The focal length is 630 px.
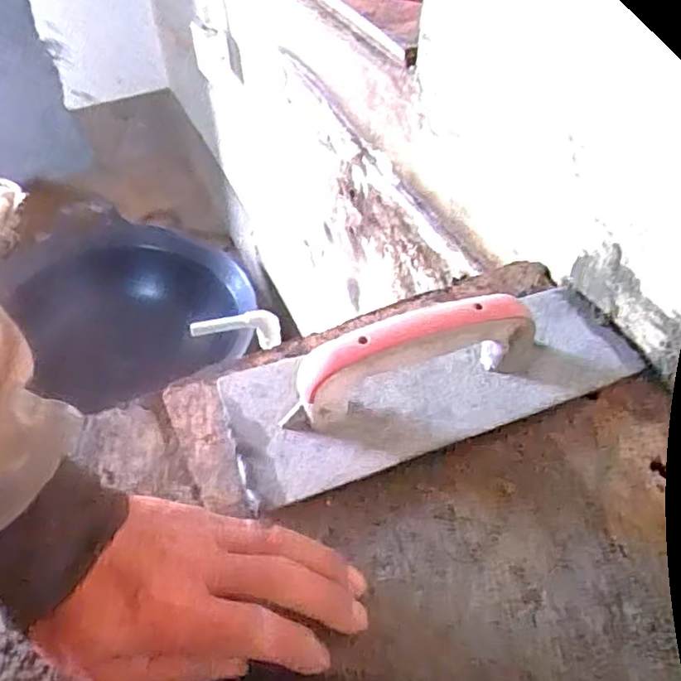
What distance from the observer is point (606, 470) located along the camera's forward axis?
390 millimetres

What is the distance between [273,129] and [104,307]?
0.79m

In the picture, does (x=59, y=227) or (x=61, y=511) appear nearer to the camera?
(x=61, y=511)

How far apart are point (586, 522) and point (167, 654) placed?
0.24 meters

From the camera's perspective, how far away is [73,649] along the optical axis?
0.28 metres

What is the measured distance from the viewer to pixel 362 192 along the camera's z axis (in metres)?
0.83

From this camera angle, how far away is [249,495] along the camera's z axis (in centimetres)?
37.4

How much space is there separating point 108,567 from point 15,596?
5.0 cm

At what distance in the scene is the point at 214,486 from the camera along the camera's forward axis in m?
0.38

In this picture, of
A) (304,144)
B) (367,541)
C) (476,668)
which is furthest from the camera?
(304,144)

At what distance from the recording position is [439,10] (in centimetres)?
56.6

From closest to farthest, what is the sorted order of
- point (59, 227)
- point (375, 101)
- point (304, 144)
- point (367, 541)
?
1. point (367, 541)
2. point (375, 101)
3. point (304, 144)
4. point (59, 227)

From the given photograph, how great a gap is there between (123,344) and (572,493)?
1521mm

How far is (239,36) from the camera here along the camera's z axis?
1097 mm

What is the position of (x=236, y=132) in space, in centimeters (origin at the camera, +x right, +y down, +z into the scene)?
(-22.6, -45.2, 136.9)

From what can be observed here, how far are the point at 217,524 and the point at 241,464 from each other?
0.06 metres

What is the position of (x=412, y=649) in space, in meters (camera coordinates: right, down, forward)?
(0.037, 0.159, 0.322)

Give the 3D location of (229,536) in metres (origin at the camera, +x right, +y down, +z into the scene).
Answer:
(-0.057, 0.101, 0.325)

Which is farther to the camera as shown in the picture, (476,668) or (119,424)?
(119,424)

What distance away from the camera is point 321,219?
105.0cm

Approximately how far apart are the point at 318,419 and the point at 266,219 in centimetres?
117.0

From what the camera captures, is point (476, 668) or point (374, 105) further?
point (374, 105)

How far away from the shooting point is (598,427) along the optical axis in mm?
408
